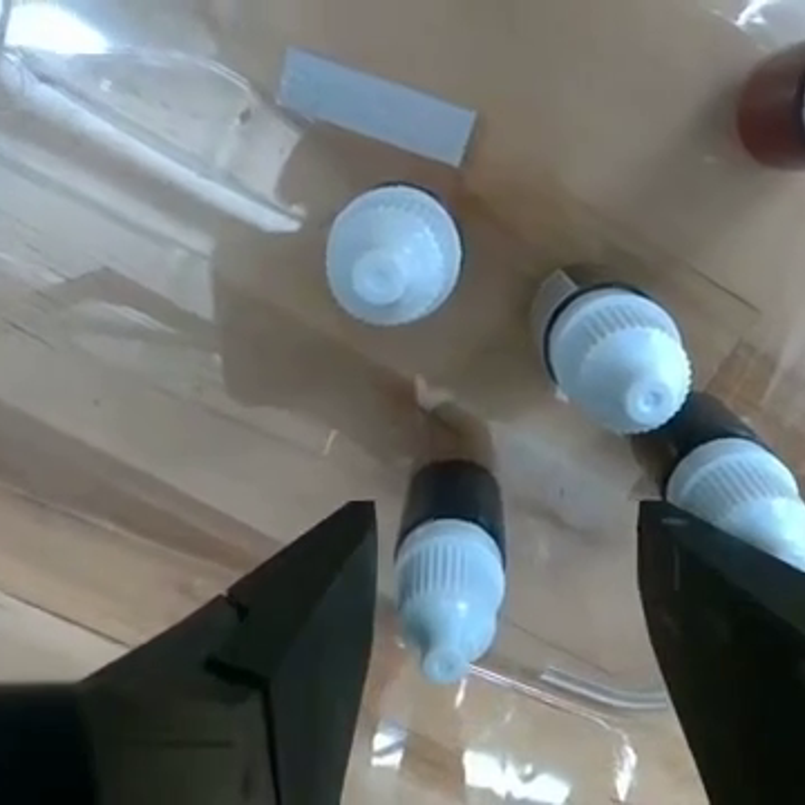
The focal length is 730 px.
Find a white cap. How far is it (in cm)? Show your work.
Location: (392, 249)
Edge pixels: (394, 186), (394, 325)
Size in the image = 325 - 186 = 139 px
Actual size ≈ 1.8 cm
Depth = focal length × actual size / size in the image = 730 × 1.8 / 139 = 9.5 cm
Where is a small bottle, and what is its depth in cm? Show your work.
Location: (604, 332)
Edge pixels: (563, 393), (653, 303)
Size in the image = √((653 - 563)² + (393 - 303)²) = 127 px
Actual size ≈ 1.6 cm
Depth = focal length × actual size / size in the image = 730 × 1.6 / 127 = 9.2 cm
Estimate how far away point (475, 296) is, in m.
0.131
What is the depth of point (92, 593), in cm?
15.6
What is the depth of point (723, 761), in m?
0.080
